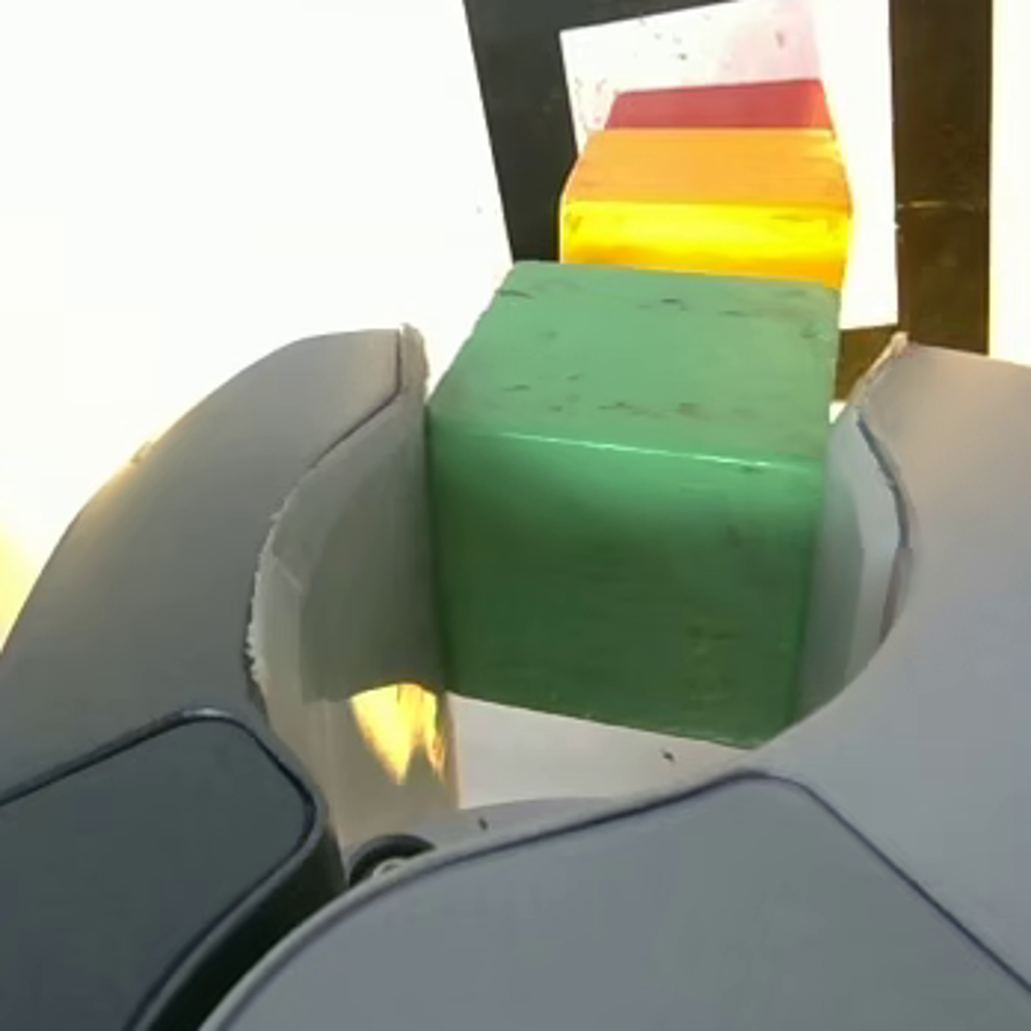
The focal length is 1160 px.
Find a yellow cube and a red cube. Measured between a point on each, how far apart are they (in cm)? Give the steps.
Yellow cube: pixel (709, 205), depth ≈ 15.9 cm
Red cube: pixel (721, 111), depth ≈ 20.9 cm
Difference in the image plane ≈ 3.1 cm
Depth difference = 20.9 - 15.9 = 5.0 cm
Distance = √(difference in the image plane² + depth difference²) = √(3.1² + 5.0²) = 5.9 cm
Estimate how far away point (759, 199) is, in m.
0.160
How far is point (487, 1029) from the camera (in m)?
0.053
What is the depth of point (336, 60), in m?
0.244
